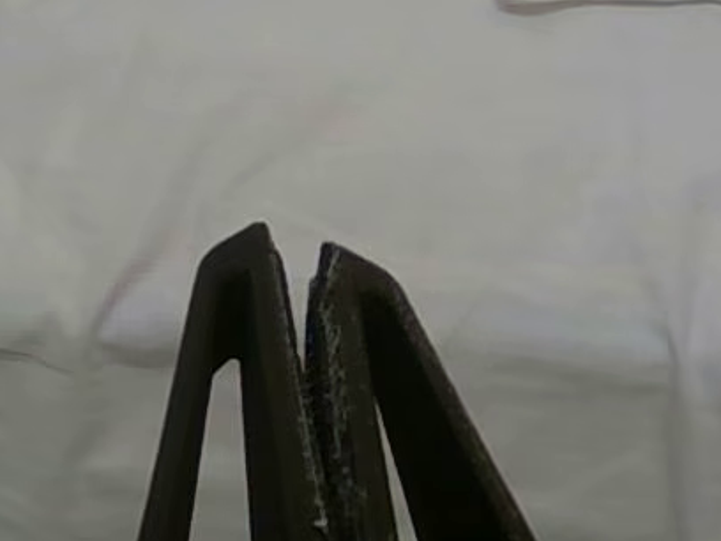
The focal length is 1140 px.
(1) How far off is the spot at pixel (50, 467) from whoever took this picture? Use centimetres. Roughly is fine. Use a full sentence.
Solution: The depth of the spot at pixel (50, 467) is 32 centimetres.
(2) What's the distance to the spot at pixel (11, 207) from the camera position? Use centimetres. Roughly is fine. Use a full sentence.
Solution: The distance from the camera to the spot at pixel (11, 207) is 31 centimetres.
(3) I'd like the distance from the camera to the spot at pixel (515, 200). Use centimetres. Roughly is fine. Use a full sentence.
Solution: In this image, the depth of the spot at pixel (515, 200) is roughly 31 centimetres.
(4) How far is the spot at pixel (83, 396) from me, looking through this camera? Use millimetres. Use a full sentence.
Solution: The depth of the spot at pixel (83, 396) is 312 millimetres.
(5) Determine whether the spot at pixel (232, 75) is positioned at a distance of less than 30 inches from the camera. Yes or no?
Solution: Yes.
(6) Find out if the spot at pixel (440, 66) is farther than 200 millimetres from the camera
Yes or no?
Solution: Yes.
